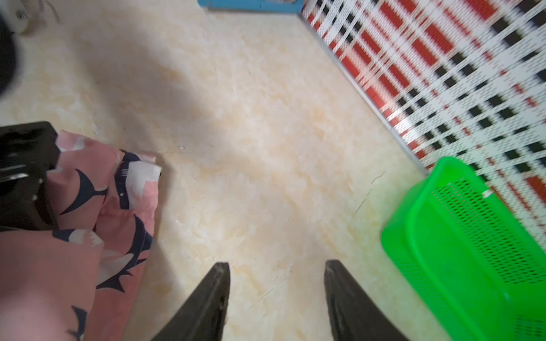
- range offset pixel <442, 154> behind pixel <252, 203>: 166 mm.
- farther target (pixel <89, 198>, pixel <264, 230>): Pixel <264, 230>.
- closer to camera (pixel <273, 317> vs pixel <313, 149>): Pixel <273, 317>.
- distance between pixel <469, 236> and pixel <264, 230>: 485 mm.
- pixel <469, 236> camera distance: 440 mm.
- true distance pixel <89, 198> to pixel <252, 203>: 212 mm.
- est. distance pixel <273, 317> to pixel <442, 154>: 543 mm.
